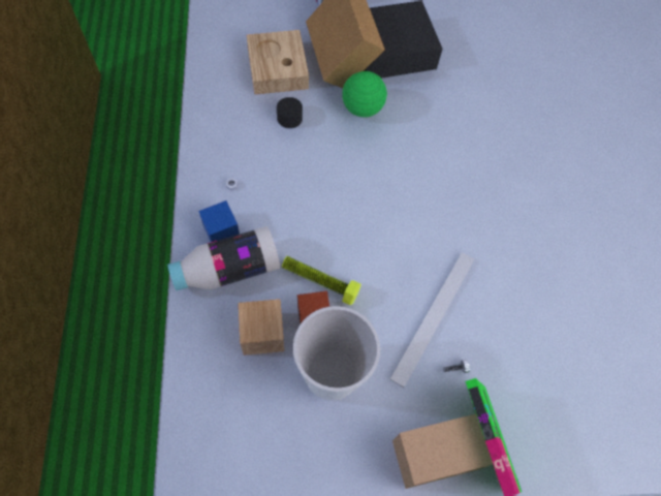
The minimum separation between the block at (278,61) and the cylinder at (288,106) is 27 millimeters.
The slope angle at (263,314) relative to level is 0 deg.
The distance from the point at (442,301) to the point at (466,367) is 79 millimeters.
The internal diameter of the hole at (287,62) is 15 millimeters.
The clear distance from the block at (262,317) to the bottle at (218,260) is 32 millimeters.
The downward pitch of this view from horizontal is 64 deg.
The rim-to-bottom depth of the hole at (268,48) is 5 millimeters.
